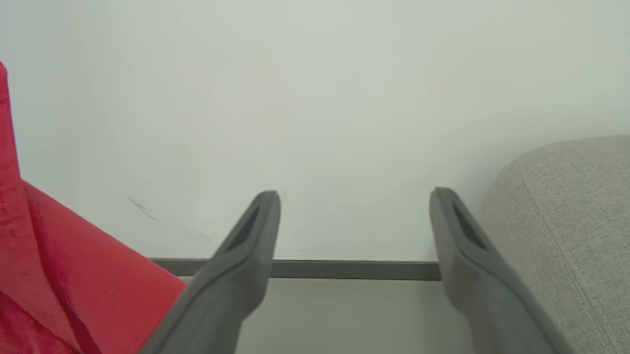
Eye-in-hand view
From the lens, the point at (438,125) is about 47.7 cm away.
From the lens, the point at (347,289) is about 66.2 cm away.
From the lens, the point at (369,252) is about 62.8 cm away.
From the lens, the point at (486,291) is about 7.0 cm away.
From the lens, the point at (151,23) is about 46.7 cm away.
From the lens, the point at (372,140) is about 50.7 cm away.
